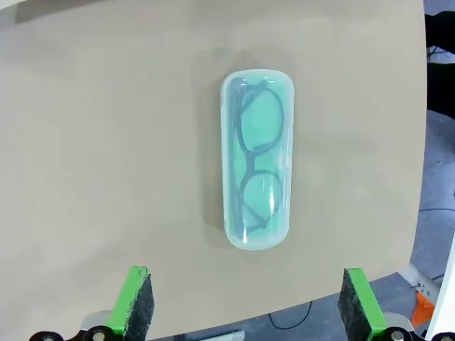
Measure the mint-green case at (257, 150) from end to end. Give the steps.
Real size ≈ 16.5 cm
Edges: (257, 69), (257, 250)
Size in pixels = 250 − 69 = 181 px
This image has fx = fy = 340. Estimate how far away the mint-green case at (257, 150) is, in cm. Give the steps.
Distance = focal length × real size / size in pixels = 340 × 16.5 / 181 = 31.0 cm
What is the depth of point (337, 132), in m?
0.323
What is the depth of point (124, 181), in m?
0.284
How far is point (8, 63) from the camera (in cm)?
21.8
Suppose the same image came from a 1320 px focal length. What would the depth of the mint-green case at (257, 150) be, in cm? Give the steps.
Distance = focal length × real size / size in pixels = 1320 × 16.5 / 181 = 120.3 cm
